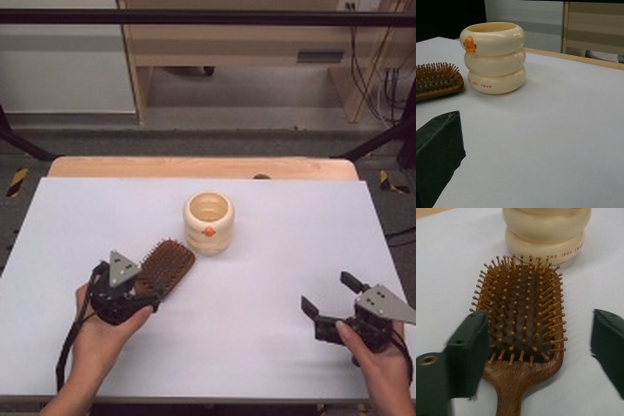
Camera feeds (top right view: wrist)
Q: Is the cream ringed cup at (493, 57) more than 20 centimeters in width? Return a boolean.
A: false
